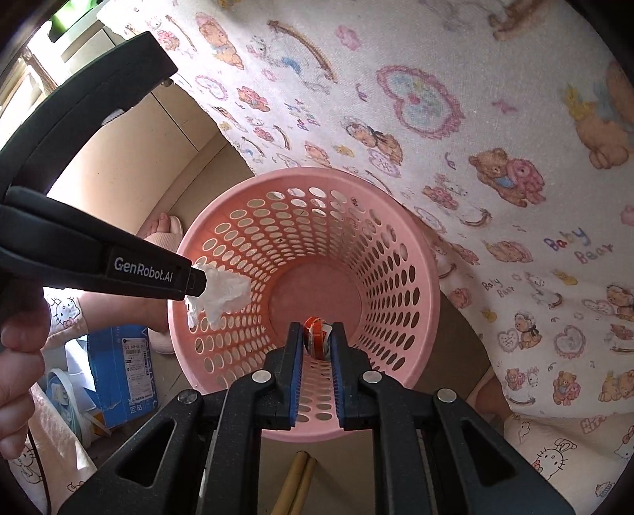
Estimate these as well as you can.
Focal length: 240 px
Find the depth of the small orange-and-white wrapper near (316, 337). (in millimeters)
107
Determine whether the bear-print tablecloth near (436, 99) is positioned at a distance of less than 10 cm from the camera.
yes
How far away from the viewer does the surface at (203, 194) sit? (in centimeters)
46.0
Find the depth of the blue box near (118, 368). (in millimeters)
306
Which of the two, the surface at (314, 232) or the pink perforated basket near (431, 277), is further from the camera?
surface at (314, 232)
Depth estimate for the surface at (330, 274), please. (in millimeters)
409
